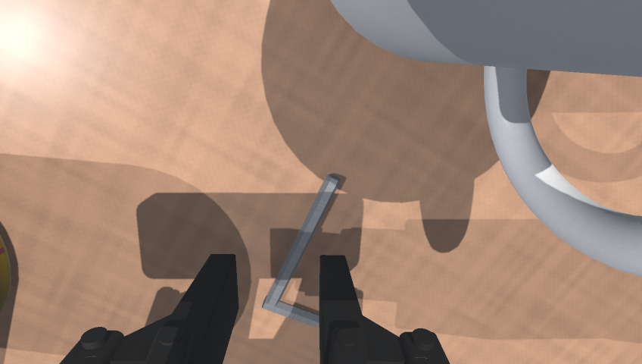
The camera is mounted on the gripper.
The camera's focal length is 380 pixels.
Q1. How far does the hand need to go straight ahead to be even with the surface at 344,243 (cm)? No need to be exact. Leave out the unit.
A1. 2

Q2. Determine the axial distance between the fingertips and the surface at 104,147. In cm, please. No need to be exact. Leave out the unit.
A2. 2

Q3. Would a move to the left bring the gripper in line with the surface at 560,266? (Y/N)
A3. N

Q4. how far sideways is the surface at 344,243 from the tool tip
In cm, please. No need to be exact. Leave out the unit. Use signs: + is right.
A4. 2

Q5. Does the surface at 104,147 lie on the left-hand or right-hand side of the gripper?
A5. left

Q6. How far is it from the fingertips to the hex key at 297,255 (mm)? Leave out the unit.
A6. 18

